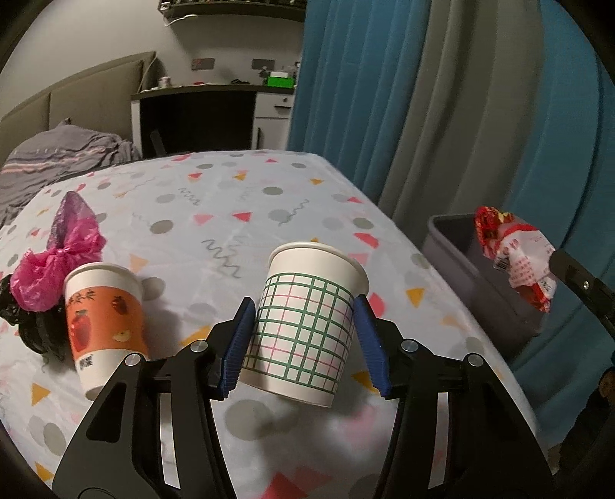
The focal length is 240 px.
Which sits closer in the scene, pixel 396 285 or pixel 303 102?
pixel 396 285

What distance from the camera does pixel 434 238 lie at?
27.6cm

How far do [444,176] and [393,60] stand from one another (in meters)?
0.328

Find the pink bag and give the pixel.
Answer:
[58,269]

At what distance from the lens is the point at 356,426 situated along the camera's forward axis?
0.123 meters

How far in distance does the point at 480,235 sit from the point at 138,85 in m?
1.789

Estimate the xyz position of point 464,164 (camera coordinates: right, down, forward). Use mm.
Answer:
(326, -165, 373)

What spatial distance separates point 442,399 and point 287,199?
33.1 centimetres

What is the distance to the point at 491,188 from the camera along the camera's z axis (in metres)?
0.338

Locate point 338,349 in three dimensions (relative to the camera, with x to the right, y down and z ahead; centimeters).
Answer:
(1.7, 5.0, 10.4)

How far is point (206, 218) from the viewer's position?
289 mm

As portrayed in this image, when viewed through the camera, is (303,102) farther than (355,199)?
Yes

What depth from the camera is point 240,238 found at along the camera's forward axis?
269 mm

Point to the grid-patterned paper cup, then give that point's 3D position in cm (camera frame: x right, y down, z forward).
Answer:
(306, 326), at (0.1, 3.8, 10.3)

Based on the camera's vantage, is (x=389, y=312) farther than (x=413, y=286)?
No

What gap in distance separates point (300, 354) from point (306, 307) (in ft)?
0.077

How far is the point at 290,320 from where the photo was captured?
0.105 metres

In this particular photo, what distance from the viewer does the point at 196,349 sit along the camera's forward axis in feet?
0.238

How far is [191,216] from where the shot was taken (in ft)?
0.944

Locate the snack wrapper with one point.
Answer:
[515, 261]
